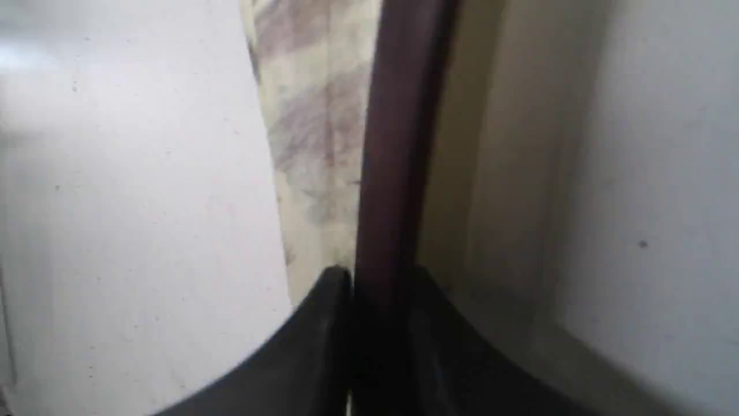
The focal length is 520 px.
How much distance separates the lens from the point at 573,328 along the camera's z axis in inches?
3.94

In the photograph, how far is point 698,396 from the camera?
3.39 inches

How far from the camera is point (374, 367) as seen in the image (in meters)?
0.10

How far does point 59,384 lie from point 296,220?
0.44 metres

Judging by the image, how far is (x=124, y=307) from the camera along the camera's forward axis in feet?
1.02

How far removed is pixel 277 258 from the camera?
0.18 metres

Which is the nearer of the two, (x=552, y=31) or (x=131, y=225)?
(x=552, y=31)

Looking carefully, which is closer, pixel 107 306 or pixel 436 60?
pixel 436 60

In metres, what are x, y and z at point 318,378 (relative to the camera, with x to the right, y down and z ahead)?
(-0.007, 0.027, 0.070)

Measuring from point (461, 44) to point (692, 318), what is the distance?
0.214 feet

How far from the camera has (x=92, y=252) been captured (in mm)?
352

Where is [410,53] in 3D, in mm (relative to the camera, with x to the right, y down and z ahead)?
(6, -19, 79)

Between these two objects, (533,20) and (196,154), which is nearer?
(533,20)

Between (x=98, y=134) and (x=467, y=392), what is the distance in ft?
1.03

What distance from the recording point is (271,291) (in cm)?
18.6

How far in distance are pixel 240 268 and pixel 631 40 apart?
0.16 meters

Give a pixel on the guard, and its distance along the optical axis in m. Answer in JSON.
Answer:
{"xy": [398, 145], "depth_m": 0.083}

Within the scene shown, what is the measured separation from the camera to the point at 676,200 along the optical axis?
0.09 metres
